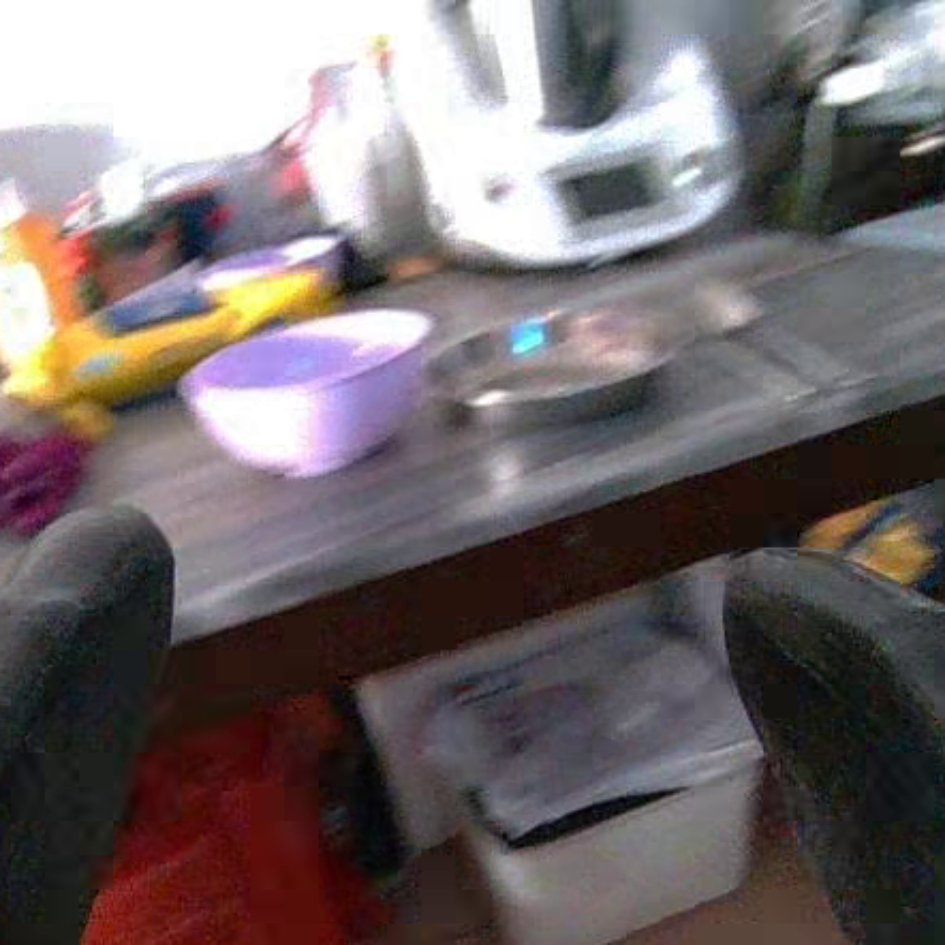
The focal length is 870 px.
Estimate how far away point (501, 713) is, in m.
0.963
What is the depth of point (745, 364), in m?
0.516
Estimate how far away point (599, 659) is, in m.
1.003
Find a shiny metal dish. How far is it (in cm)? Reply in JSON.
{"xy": [574, 364], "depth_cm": 55.5}
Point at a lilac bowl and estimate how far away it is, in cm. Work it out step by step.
Location: (298, 400)
Edges: (205, 427), (422, 368)
Size in the image = sqrt((422 - 205)**2 + (427 - 368)**2) = 225 px
Actual size ~ 12.3 cm
Distance = focal length * actual size / size in the image = 870 * 12.3 / 225 = 47.6 cm
